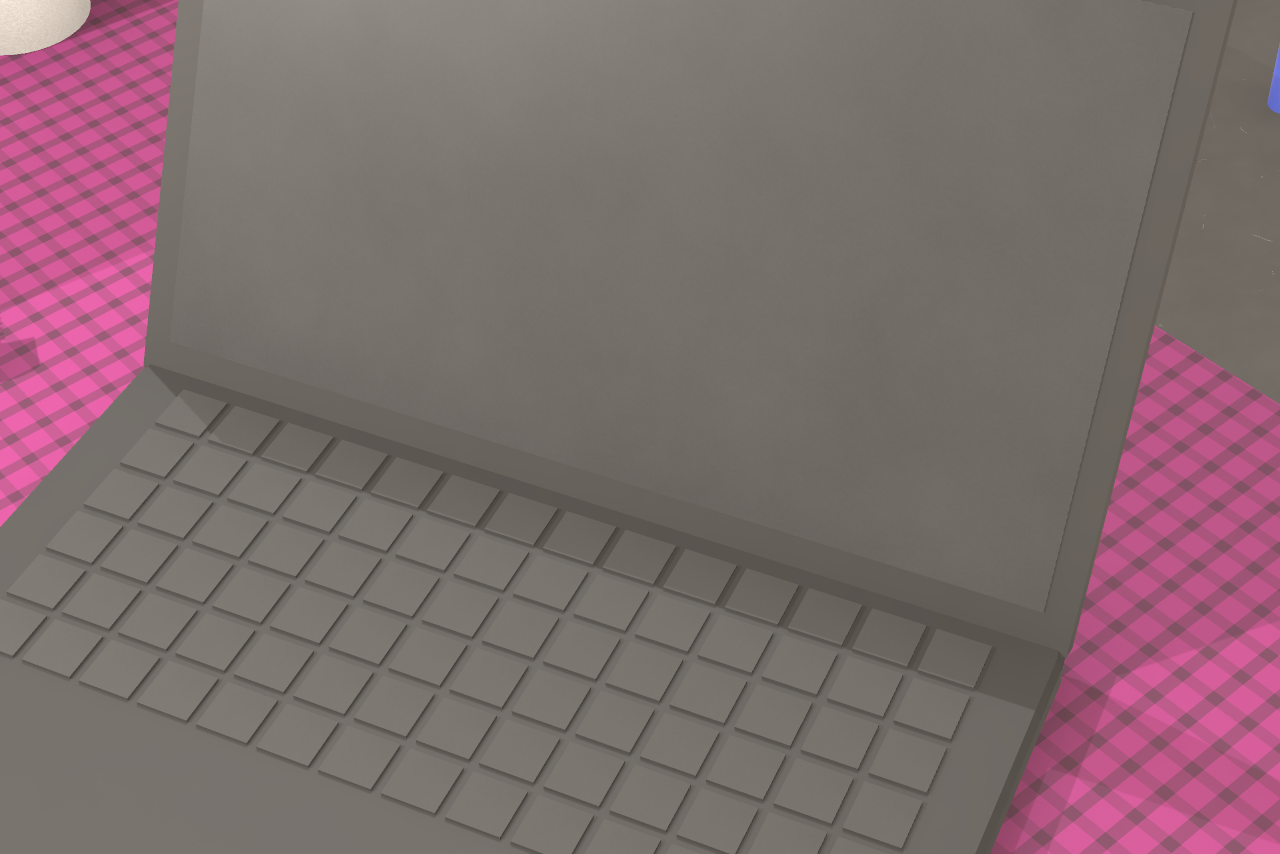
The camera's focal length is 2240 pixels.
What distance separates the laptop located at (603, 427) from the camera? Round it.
Approx. 0.65 m.
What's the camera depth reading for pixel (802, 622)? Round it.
Approx. 0.62 m.
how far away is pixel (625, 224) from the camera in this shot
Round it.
Approx. 0.63 m.
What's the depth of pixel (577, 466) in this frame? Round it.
Approx. 0.66 m.
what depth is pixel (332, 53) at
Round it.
Approx. 0.65 m.
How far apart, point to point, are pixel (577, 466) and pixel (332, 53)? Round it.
Approx. 0.14 m.
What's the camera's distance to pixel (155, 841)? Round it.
Approx. 0.58 m.
